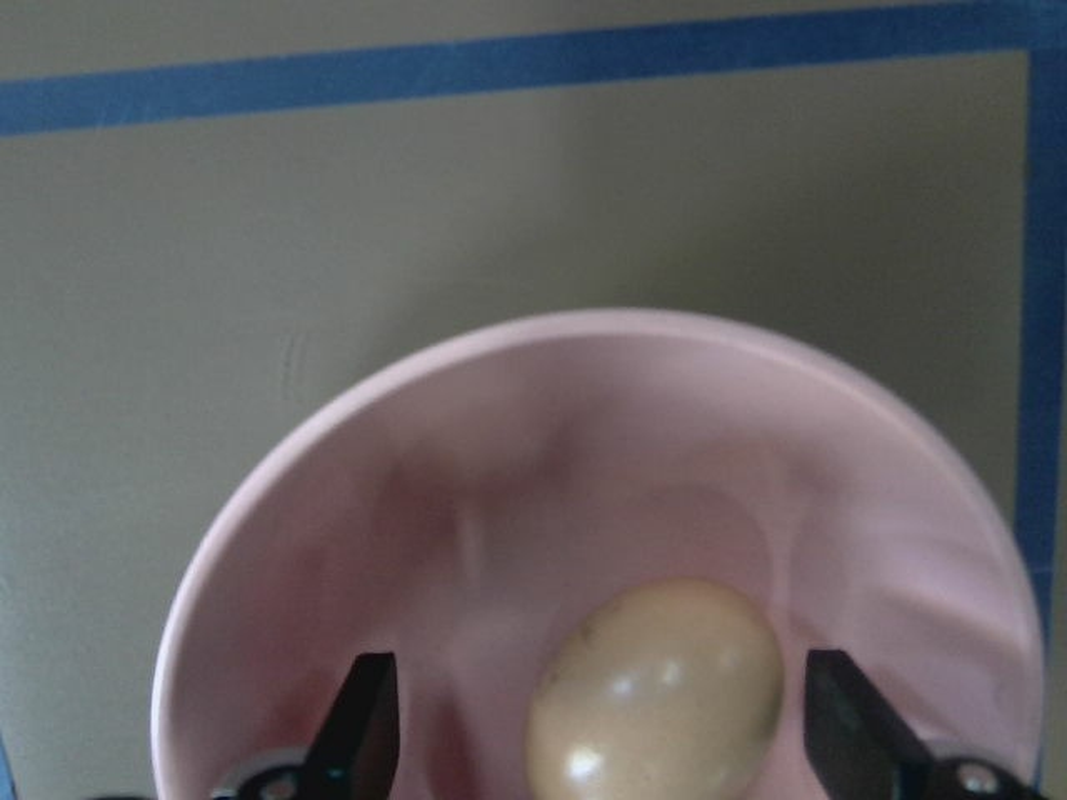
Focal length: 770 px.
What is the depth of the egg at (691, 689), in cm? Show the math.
Actual size ≈ 4.7 cm
Edges: (537, 689), (781, 689)
Size in pixels = 781 − 537 = 244 px
Distance = focal length × actual size / size in pixels = 770 × 4.7 / 244 = 14.8 cm
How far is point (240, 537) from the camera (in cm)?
10.8
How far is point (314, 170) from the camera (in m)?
0.148
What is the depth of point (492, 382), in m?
0.134
